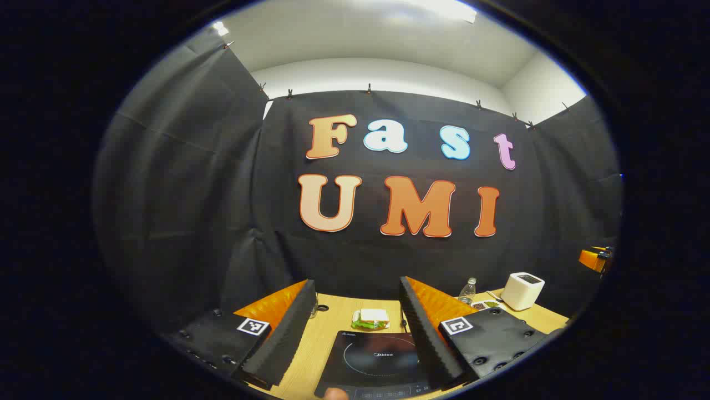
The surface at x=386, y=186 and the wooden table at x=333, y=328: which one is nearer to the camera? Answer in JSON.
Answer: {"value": "wooden table at x=333, y=328"}
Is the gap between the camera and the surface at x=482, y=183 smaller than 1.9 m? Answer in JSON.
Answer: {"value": true}
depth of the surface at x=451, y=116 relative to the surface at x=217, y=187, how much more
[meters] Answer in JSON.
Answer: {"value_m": 0.234}
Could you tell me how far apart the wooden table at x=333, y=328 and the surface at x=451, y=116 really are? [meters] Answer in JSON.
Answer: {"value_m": 1.331}
